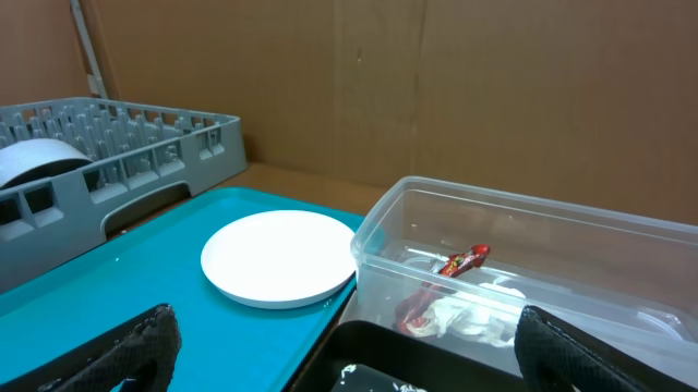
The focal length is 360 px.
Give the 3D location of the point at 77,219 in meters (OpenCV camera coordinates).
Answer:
(-0.325, 0.030, 0.426)

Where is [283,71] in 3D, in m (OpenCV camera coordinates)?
(-0.115, -0.227, 0.648)

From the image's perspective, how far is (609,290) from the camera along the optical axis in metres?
0.374

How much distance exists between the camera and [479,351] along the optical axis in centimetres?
26.2

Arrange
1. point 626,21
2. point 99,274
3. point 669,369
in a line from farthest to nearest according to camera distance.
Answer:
point 626,21, point 99,274, point 669,369

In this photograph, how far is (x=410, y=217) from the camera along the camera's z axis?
424 mm

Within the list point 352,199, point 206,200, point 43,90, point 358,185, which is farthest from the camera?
point 43,90

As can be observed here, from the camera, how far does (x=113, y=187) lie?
466 millimetres

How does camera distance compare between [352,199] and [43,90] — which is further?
[43,90]

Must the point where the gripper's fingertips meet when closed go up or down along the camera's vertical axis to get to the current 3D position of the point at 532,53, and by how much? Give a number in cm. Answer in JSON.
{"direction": "up", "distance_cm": 22.8}

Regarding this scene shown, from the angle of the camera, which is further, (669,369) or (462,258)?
(462,258)

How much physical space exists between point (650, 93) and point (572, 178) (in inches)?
5.48

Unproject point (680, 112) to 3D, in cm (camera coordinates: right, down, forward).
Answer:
(42.0, -10.3, 44.1)

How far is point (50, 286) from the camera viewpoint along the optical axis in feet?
1.217

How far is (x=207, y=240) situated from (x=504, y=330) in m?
0.367

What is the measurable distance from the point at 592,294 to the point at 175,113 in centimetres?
77.7

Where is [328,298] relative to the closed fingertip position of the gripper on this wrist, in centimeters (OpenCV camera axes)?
(-1.7, 7.3, 27.2)

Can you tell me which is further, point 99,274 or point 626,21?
point 626,21

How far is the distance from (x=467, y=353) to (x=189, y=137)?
0.503m

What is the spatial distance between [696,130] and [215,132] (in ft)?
2.288

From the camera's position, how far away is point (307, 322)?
0.340 metres

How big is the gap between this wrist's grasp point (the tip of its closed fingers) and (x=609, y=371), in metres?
0.057

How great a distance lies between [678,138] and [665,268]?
0.705ft

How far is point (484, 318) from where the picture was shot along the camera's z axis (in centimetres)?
25.0

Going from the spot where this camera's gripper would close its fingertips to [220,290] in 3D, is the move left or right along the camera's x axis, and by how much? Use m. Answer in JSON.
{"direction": "left", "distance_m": 0.126}

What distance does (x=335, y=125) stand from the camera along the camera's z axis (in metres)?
0.648

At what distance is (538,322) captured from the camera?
84mm
